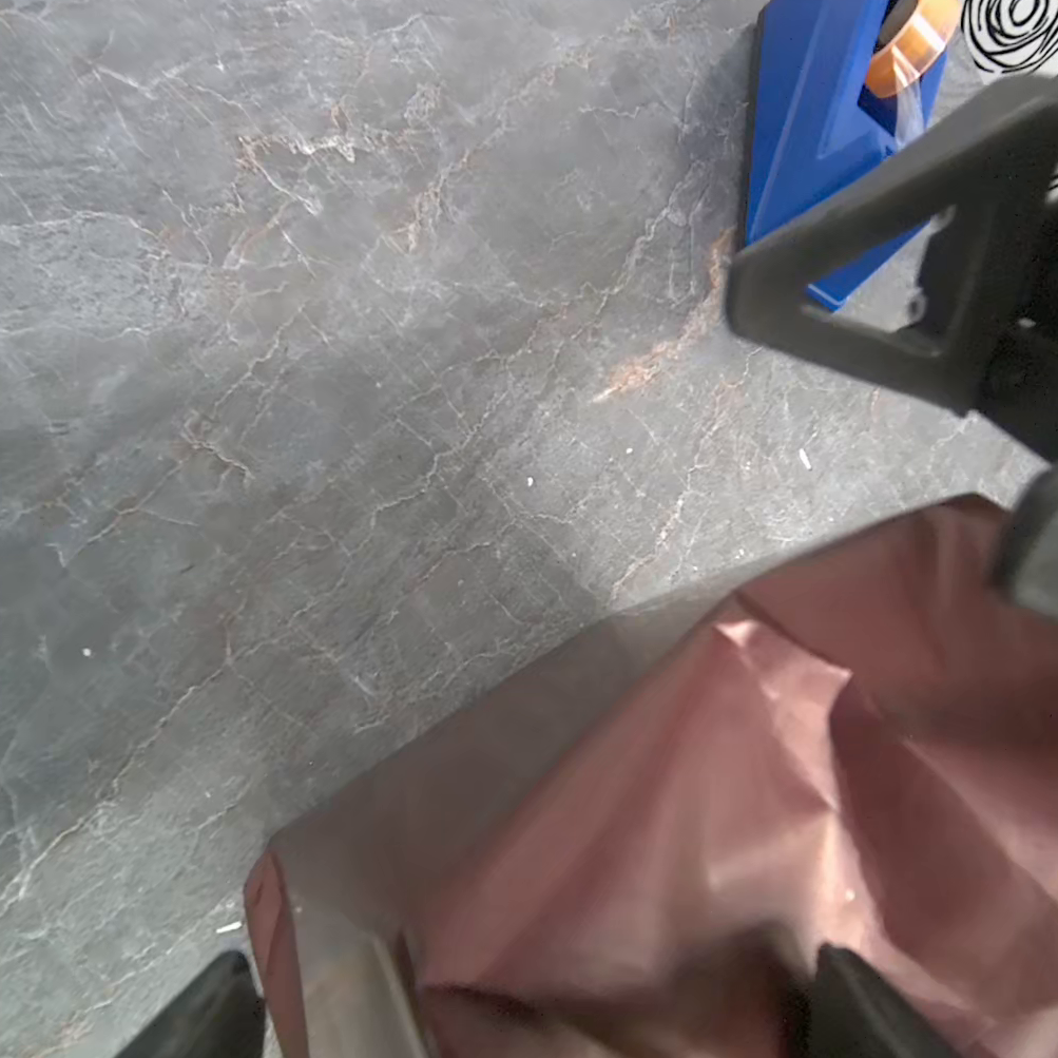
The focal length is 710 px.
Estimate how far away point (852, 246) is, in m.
0.144
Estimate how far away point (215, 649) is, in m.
0.186
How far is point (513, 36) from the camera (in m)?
0.282
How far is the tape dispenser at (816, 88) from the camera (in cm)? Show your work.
Real span ≈ 8.4 cm
Edges: (750, 83), (935, 98)
Apparent span = √((935 − 750)² + (98 − 83)²) = 186 px
Distance from the camera = focal length × real span ÷ apparent span = 710 × 8.4 ÷ 186 = 32.1 cm
